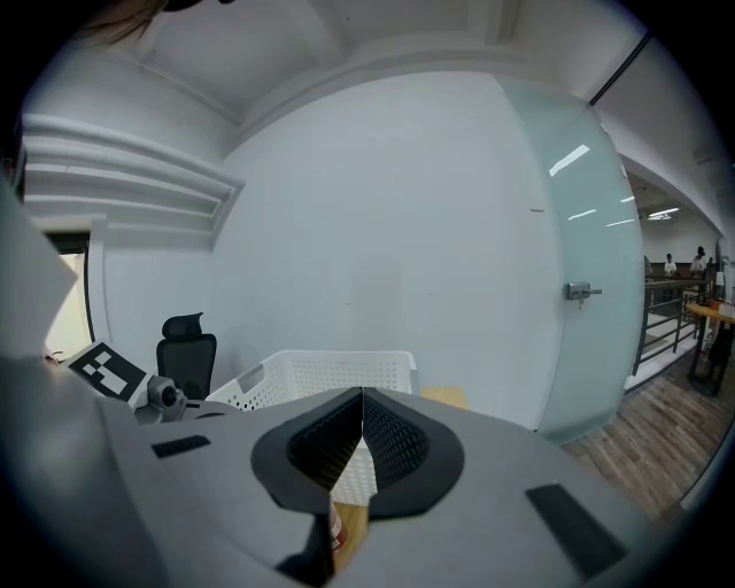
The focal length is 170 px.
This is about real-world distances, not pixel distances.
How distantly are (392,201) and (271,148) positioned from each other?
1.026 metres

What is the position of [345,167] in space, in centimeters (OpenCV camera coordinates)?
(-11.8, -73.2, 82.3)

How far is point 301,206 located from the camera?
36.19 inches

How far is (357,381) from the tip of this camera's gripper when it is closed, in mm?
341

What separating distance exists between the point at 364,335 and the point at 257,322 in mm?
793

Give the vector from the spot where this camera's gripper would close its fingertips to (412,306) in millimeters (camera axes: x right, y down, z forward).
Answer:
(232, -19, 718)

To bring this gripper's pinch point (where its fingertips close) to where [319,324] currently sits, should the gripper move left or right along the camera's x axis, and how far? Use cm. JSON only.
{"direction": "left", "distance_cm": 26.2}

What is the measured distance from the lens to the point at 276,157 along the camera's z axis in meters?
0.928

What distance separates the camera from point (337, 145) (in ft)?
2.673

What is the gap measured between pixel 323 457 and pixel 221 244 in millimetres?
1689

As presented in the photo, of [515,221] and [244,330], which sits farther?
[244,330]

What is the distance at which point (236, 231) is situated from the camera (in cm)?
108.7

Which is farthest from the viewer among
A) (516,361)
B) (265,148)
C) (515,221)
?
(265,148)

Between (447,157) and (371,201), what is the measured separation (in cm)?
45.5

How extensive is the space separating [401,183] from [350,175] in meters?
0.281

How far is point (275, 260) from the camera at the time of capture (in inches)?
39.79

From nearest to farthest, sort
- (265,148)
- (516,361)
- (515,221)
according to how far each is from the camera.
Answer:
(515,221) → (516,361) → (265,148)

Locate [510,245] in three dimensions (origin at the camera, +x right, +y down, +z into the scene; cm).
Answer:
(68.2, -25.6, 66.5)

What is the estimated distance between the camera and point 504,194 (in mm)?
636

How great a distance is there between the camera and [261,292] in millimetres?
1072

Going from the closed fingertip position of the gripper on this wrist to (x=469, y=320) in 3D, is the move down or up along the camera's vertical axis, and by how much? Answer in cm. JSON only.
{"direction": "down", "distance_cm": 5.2}

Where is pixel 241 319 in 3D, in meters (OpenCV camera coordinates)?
(-0.959, 0.160, 1.164)

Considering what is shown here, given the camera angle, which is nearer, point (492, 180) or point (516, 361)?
point (492, 180)

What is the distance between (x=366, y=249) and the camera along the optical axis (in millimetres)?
852

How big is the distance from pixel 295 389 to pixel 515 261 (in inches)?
40.70

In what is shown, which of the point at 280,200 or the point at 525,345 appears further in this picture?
the point at 280,200

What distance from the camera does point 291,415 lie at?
6.9 centimetres
